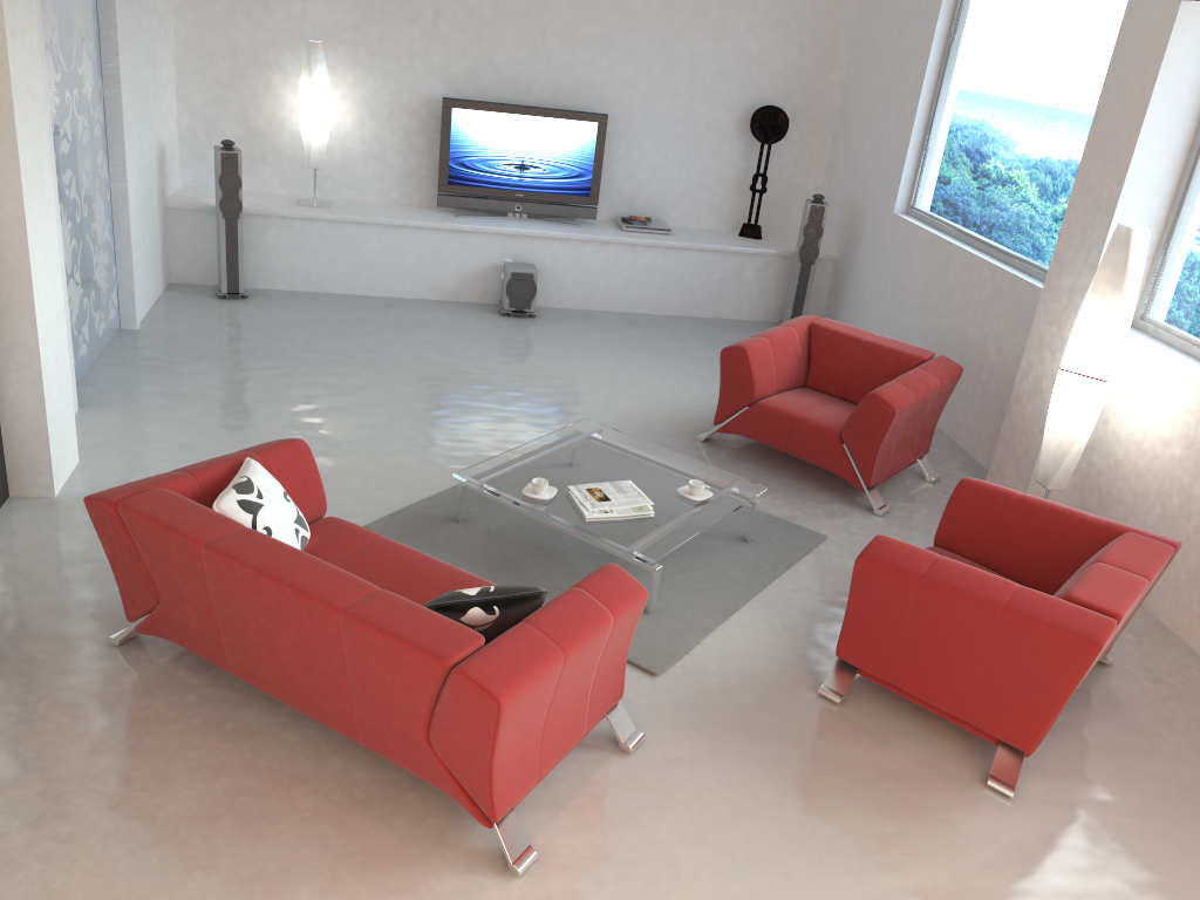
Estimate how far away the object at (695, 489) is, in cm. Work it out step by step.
Edges: (677, 490), (712, 490)
True span ≈ 17.3 cm
Span in pixels = 712 − 677 = 35 px
Focal length ≈ 1040 px
Distance from the camera = focal length × true span / span in pixels = 1040 × 17.3 / 35 = 514.1 cm
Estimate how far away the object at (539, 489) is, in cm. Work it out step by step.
Edges: (521, 489), (557, 490)
True span ≈ 17.0 cm
Span in pixels = √((557 − 521)² + (490 − 489)²) = 36 px
Distance from the camera = focal length × true span / span in pixels = 1040 × 17.0 / 36 = 491.1 cm
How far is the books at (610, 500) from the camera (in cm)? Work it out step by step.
Edges: (575, 505), (649, 497)
True span ≈ 35.3 cm
Span in pixels = √((649 − 575)² + (505 − 497)²) = 74 px
Distance from the camera = focal length × true span / span in pixels = 1040 × 35.3 / 74 = 496.1 cm
